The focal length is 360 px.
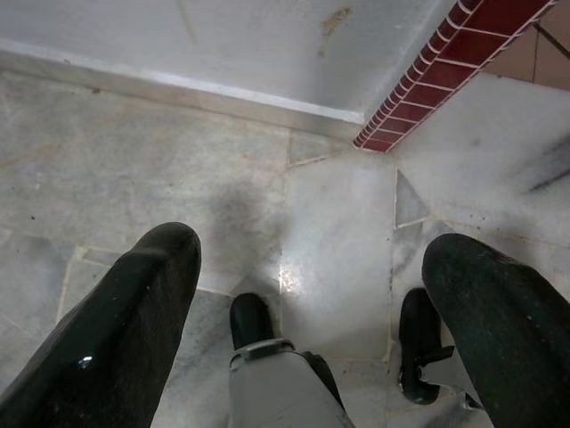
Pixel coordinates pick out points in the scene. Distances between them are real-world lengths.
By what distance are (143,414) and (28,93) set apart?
807 millimetres

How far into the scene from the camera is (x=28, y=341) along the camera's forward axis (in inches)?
24.60

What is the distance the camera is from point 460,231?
686 millimetres

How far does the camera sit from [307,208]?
67.5 centimetres

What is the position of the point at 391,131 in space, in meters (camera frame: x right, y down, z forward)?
(0.167, -0.137, 0.587)

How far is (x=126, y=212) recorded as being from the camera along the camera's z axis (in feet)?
2.159

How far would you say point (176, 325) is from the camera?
0.085 metres

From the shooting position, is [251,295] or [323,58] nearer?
[323,58]

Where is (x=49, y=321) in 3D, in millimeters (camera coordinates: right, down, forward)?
(-420, 185, 629)

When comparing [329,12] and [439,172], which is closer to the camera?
[329,12]

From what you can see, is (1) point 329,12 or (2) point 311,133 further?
(2) point 311,133

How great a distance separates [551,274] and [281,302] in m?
0.519

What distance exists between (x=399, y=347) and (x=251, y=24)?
1.884 feet

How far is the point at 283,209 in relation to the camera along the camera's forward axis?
0.673 m

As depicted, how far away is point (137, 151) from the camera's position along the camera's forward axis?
2.200ft

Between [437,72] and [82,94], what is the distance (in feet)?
2.049

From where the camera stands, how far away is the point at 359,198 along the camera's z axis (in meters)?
0.682

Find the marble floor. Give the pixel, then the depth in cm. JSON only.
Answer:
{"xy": [339, 232], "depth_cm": 67.3}
